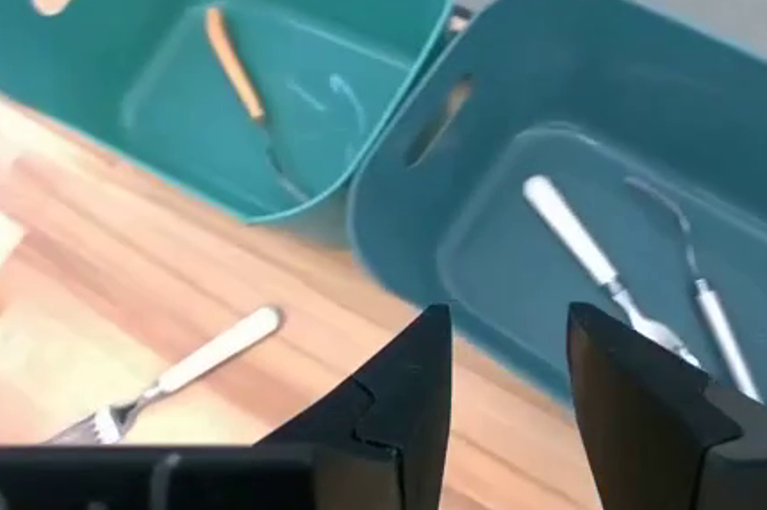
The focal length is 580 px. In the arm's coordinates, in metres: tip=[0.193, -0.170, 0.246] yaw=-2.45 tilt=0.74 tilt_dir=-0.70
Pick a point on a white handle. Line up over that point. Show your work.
White handle: at (543, 195)
Going straight down, the gripper lands at: (546, 408)
Error right in the image ≈ 0.005 m
Error up in the image ≈ 0.131 m
Image right, in the arm's axes = (cos(yaw), sin(yaw)) = (cos(-2.45), sin(-2.45)) = (-0.770, -0.638)
Image up, in the arm's axes = (-sin(yaw), cos(yaw)) = (0.638, -0.770)
Move = error right × image right + error up × image up = 0.005 × (-0.770, -0.638) + 0.131 × (0.638, -0.770) = (0.080, -0.104) m
New position = tip + move = (0.193, -0.170) + (0.080, -0.104) = (0.273, -0.274) m
Distance to move = √(0.080² + (-0.104)²) = 0.131 m
Lined up already (within 0.02 m)? 0.131 ≥ 0.02, so no
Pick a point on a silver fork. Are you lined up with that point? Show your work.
Silver fork: at (102, 428)
Going straight down, the gripper lands at: (546, 408)
Error right in the image ≈ -0.285 m
Error up in the image ≈ -0.012 m
Image right, in the arm's axes = (cos(yaw), sin(yaw)) = (cos(-2.45), sin(-2.45)) = (-0.770, -0.638)
Image up, in the arm's axes = (-sin(yaw), cos(yaw)) = (0.638, -0.770)
Move = error right × image right + error up × image up = -0.285 × (-0.770, -0.638) + (-0.012) × (0.638, -0.770) = (0.212, 0.191) m
New position = tip + move = (0.193, -0.170) + (0.212, 0.191) = (0.405, 0.021) m
Distance to move = √(0.212² + 0.191²) = 0.285 m
Lined up (within 0.02 m)? 0.285 ≥ 0.02, so no
